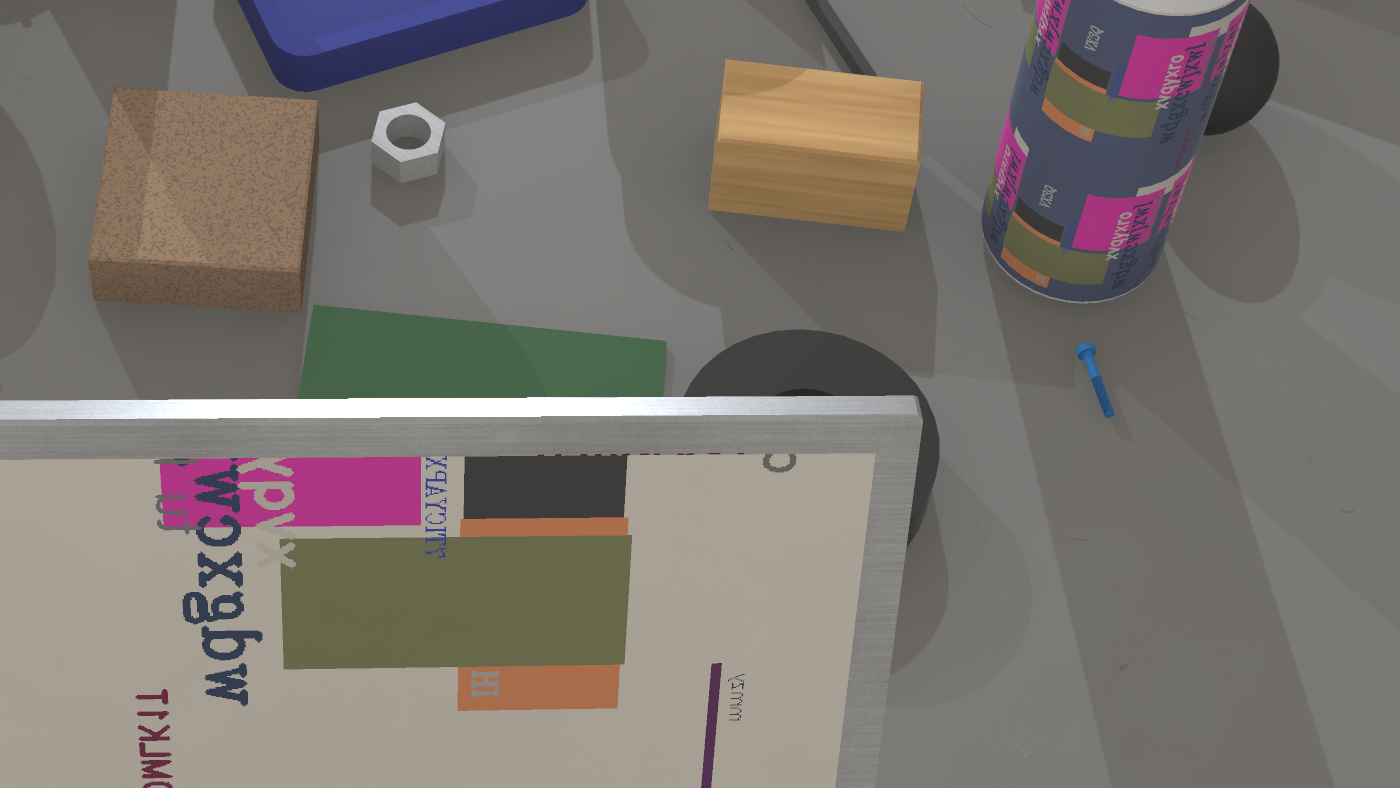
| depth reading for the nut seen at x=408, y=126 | 89.2 cm |
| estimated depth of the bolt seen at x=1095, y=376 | 86.4 cm |
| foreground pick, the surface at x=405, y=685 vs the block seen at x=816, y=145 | the surface at x=405, y=685 |
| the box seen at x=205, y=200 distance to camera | 85.2 cm |
